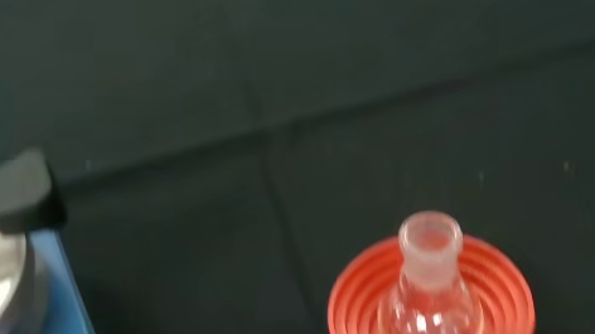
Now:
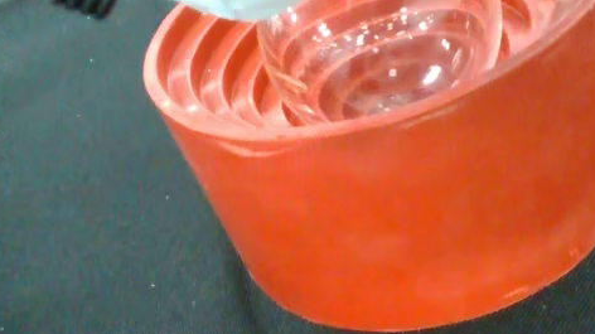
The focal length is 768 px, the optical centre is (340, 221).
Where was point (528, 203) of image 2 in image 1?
out of view
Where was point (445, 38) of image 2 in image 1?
out of view
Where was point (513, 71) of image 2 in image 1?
out of view
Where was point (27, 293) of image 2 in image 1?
out of view
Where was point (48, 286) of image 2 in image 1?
out of view
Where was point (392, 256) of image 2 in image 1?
out of view
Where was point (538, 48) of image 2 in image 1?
out of view
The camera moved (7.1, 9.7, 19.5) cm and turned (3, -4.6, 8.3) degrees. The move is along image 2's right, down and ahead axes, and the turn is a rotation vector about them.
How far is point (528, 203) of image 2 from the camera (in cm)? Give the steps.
In image 1: out of view, so can't triangulate
Estimated depth ~ 13.5 cm
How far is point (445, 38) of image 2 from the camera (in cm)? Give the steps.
In image 1: out of view, so can't triangulate
Estimated depth ~ 14.8 cm
